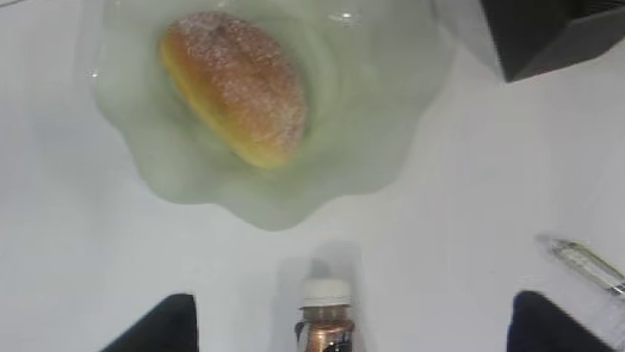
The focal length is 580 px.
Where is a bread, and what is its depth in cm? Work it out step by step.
Position in the image: (231, 73)
Edges: (177, 20), (300, 140)
Apparent size = √((300 − 177)² + (140 − 20)²) = 172 px
Physical size ≈ 10.6 cm
Distance from the camera = focal length × physical size ÷ apparent size = 580 × 10.6 ÷ 172 = 35.7 cm
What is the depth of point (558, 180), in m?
0.411
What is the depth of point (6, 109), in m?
0.408
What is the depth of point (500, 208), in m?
0.407
